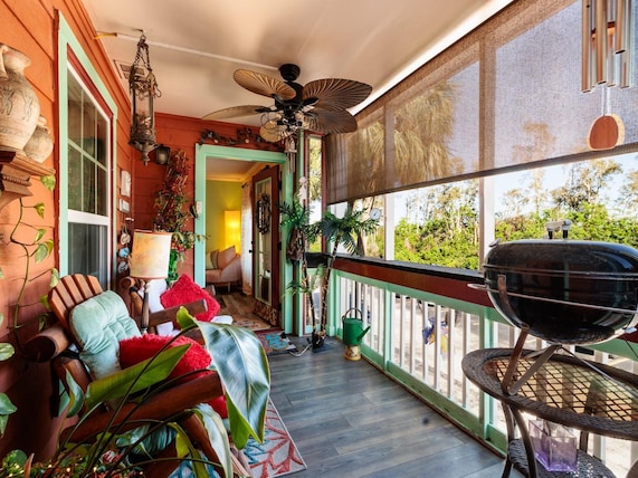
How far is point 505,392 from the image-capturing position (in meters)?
0.95

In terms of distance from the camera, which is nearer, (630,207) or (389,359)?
(630,207)

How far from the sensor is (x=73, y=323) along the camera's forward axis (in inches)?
45.5

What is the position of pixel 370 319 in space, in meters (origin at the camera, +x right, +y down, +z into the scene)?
(0.52, 0.83, 3.03)

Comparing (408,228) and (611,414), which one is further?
(408,228)

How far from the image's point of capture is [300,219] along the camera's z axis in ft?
11.2

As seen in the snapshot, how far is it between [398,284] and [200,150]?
2742 mm

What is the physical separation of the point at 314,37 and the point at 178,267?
2.74 metres

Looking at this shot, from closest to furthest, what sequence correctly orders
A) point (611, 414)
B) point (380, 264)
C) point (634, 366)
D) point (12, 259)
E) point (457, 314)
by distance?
point (611, 414) < point (12, 259) < point (634, 366) < point (457, 314) < point (380, 264)

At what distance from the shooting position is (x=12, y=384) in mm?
1078

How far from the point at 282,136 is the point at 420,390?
7.48 feet

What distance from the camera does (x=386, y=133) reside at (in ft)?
8.86

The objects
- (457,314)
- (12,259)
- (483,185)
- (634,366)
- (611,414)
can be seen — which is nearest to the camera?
(611,414)

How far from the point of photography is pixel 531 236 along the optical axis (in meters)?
1.93

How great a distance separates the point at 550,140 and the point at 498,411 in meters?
1.67

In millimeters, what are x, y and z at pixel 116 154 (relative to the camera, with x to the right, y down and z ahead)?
(-1848, -769, 2642)

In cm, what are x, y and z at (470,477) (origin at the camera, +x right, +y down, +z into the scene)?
(80, 126, 158)

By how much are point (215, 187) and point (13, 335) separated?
20.2 feet

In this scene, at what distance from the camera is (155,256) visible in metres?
2.00

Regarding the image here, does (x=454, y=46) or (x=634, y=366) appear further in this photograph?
(x=454, y=46)

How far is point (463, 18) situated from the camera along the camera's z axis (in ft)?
6.09

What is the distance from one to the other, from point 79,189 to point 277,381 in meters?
2.06

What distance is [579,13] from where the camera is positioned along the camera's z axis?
1402 mm
